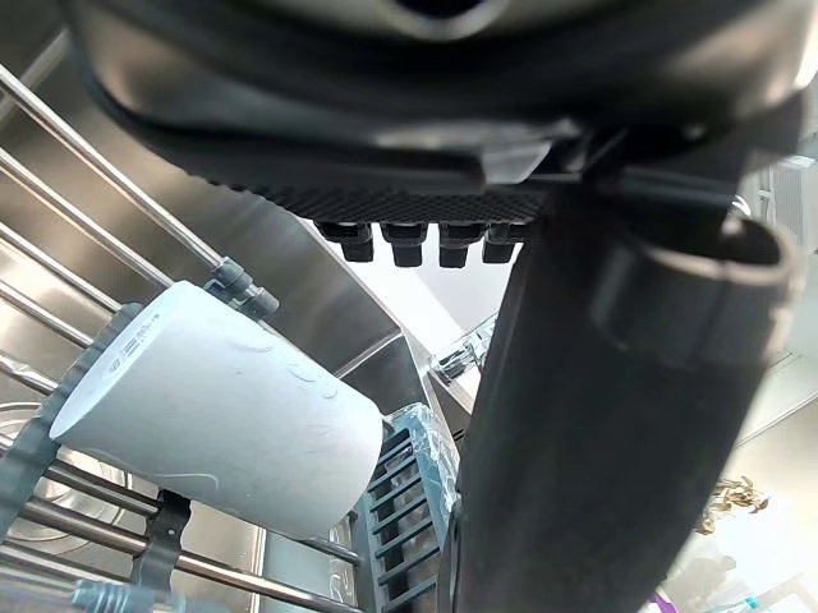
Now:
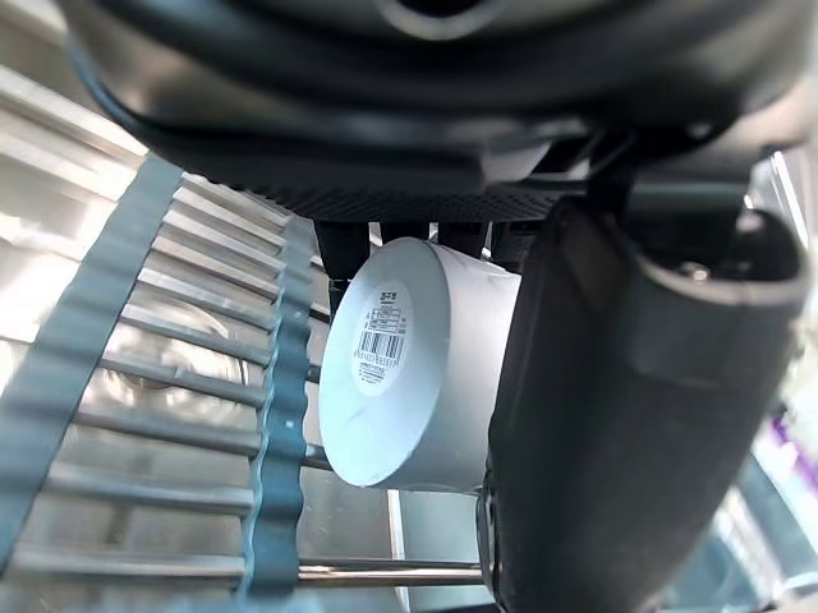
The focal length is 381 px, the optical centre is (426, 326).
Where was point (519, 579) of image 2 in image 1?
on the gripper
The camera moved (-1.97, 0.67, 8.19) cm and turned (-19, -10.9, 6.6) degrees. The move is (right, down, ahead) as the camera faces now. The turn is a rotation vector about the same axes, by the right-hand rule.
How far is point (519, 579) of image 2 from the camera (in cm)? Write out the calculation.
Same point in image 1: it moves with the camera, so can't triangulate
Estimated depth ≈ 6.5 cm
